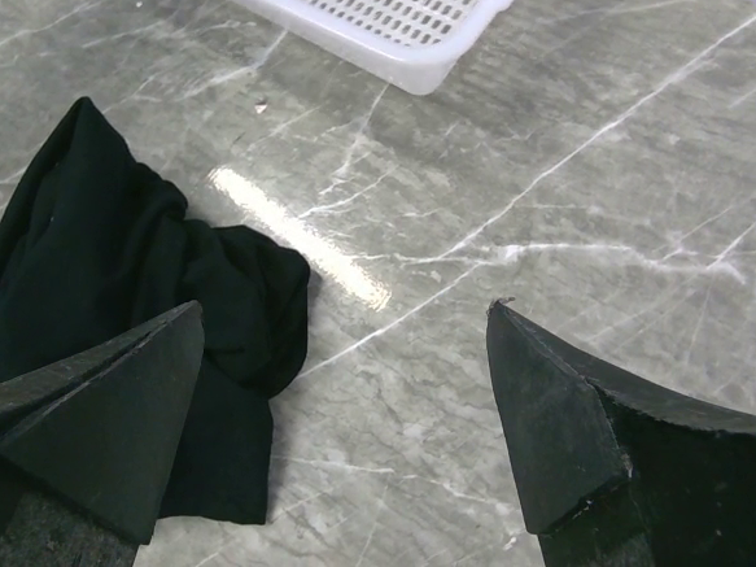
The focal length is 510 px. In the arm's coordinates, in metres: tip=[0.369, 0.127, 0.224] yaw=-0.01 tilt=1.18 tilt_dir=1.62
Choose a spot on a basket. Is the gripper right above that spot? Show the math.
Basket: pixel (400, 9)
Going straight down, the gripper lands at: (402, 370)
Gap right in the image ≈ 0.006 m
Gap up in the image ≈ 0.296 m
Image right, in the arm's axes = (cos(yaw), sin(yaw)) = (cos(-0.01), sin(-0.01)) = (1.000, -0.010)
Image up, in the arm's axes = (-sin(yaw), cos(yaw)) = (0.010, 1.000)
Move = gap right * image right + gap up * image up = 0.006 * (1.000, -0.010) + 0.296 * (0.010, 1.000) = (0.009, 0.296) m
Target = tip + move = (0.369, 0.127) + (0.009, 0.296) = (0.378, 0.423) m
Length of the move = sqrt(0.009^2 + 0.296^2) = 0.296 m
Lined up (within 0.02 m)? 0.296 >= 0.02, so no
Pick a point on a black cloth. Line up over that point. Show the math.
Black cloth: pixel (95, 249)
Going straight down, the gripper lands at: (402, 370)
Gap right in the image ≈ -0.167 m
Gap up in the image ≈ 0.061 m
Image right, in the arm's axes = (cos(yaw), sin(yaw)) = (cos(-0.01), sin(-0.01)) = (1.000, -0.010)
Image up, in the arm's axes = (-sin(yaw), cos(yaw)) = (0.010, 1.000)
Move = gap right * image right + gap up * image up = -0.167 * (1.000, -0.010) + 0.061 * (0.010, 1.000) = (-0.166, 0.063) m
Target = tip + move = (0.369, 0.127) + (-0.166, 0.063) = (0.203, 0.190) m
Length of the move = sqrt((-0.166)^2 + 0.063^2) = 0.178 m
Lined up before moving (within 0.02 m)? 0.178 >= 0.02, so no
